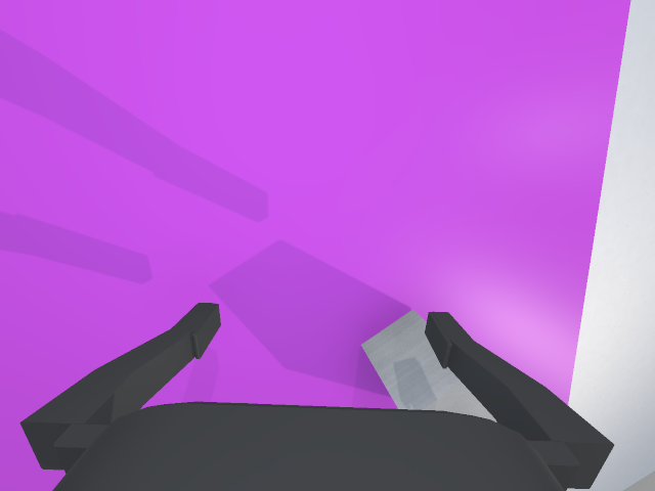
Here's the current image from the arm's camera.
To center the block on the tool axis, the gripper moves 55 millimeters right and 41 millimeters down.
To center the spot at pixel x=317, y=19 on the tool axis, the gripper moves 3 millimeters left and 136 millimeters up.
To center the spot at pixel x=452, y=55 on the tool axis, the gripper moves 69 millimeters right and 128 millimeters up.
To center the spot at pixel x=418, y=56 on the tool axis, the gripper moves 49 millimeters right and 126 millimeters up.
